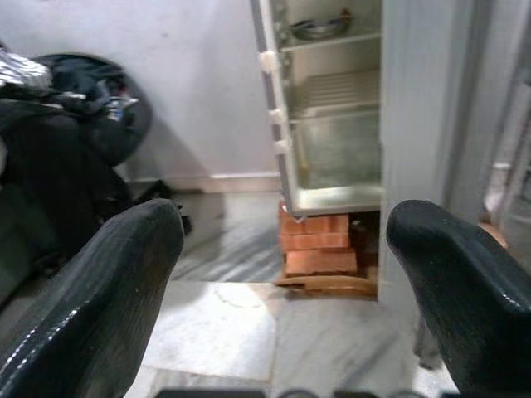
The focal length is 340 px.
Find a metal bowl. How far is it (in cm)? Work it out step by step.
Position in the image: (319, 26)
Edge pixels: (291, 31), (348, 27)
Apparent size = sqrt((348 - 291)^2 + (31 - 27)^2) = 57 px
Physical size: about 13.6 cm
Depth = focal length * physical size / apparent size = 340 * 13.6 / 57 = 81.1 cm
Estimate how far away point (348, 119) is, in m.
0.863
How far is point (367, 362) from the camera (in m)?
0.807
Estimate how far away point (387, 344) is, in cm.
83.2
